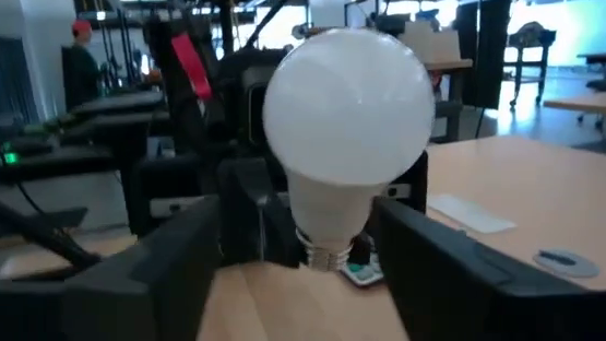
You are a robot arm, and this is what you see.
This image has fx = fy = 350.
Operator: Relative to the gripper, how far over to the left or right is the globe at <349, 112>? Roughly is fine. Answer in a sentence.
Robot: The horizontal offset in the image from the tool tip to the globe at <349, 112> is 2 centimeters right.
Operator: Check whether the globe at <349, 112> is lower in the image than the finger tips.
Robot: No.
